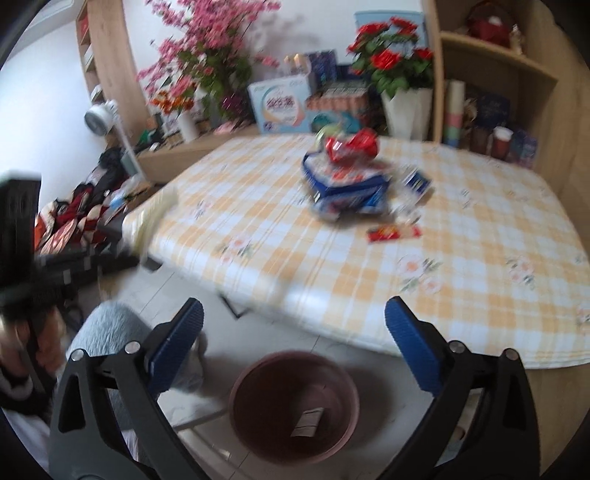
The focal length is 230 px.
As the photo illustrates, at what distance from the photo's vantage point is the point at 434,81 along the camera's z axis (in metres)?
0.442

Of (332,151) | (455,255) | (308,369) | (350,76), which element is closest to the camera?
(455,255)

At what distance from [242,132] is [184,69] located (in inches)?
19.17

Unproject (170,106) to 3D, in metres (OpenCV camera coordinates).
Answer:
(-0.744, -0.775, 1.037)

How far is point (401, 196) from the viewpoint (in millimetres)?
384

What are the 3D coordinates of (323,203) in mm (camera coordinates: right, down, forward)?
(39, -46, 314)

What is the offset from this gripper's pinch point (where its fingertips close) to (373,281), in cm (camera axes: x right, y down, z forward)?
(9.7, 1.9, 14.1)

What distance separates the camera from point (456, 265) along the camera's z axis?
10.05 inches

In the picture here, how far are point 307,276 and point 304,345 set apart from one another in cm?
50.9

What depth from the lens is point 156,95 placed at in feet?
3.178

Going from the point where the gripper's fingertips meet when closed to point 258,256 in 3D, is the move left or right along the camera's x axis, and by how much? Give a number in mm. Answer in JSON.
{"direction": "left", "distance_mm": 56}

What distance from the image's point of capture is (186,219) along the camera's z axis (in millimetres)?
461

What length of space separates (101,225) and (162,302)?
0.669 m

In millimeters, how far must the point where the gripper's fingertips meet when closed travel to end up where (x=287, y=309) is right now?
160

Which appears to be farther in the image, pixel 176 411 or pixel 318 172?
pixel 176 411

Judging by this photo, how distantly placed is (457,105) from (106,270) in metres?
0.816

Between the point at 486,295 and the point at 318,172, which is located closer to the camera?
the point at 486,295

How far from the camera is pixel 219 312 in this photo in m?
0.844

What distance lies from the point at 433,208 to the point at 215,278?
1.271 ft

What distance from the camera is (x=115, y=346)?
0.238 metres

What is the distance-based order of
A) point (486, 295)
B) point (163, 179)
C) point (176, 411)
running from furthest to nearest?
point (163, 179) > point (176, 411) > point (486, 295)

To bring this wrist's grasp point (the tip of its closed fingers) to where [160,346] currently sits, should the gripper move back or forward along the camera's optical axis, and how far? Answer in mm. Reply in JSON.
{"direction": "back", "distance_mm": 62}

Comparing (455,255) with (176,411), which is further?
(176,411)

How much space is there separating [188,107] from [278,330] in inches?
49.61

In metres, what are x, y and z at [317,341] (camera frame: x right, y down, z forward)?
(0.075, 0.349, 0.700)

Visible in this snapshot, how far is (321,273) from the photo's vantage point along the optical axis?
295mm

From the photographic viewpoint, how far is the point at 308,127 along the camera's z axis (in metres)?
0.809
